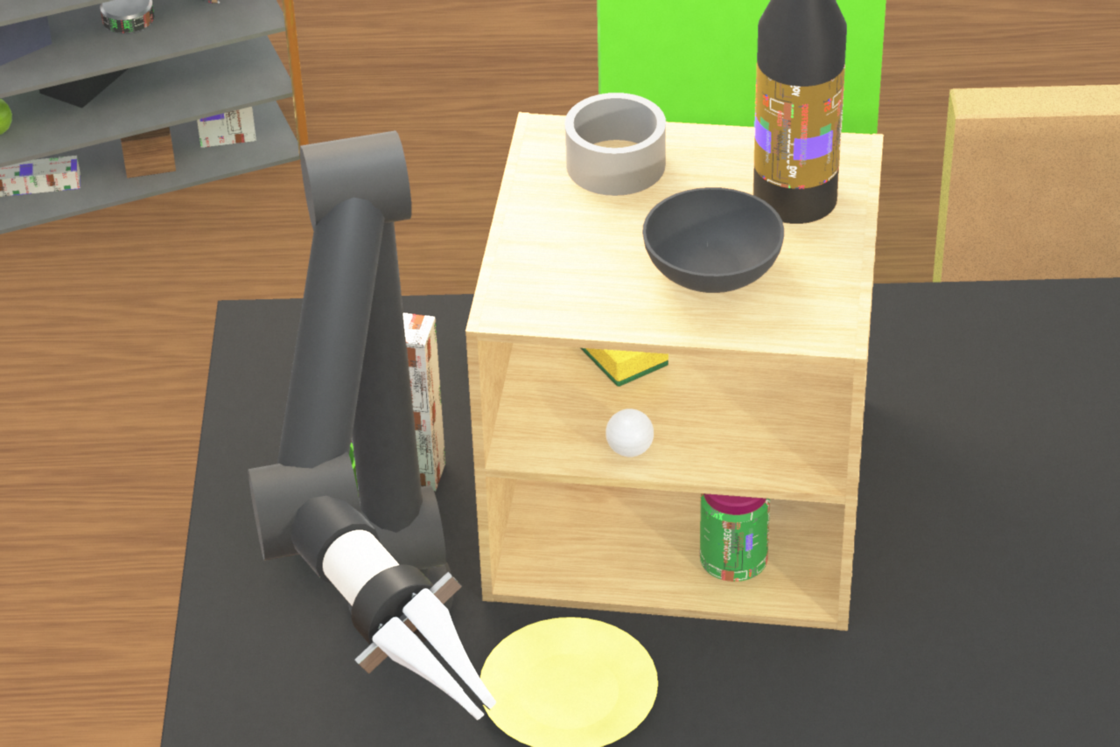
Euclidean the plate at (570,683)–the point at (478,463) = 0.22 meters.
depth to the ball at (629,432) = 2.38 meters.
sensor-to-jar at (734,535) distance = 2.47 meters.
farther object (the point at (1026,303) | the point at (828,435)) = The point at (1026,303).
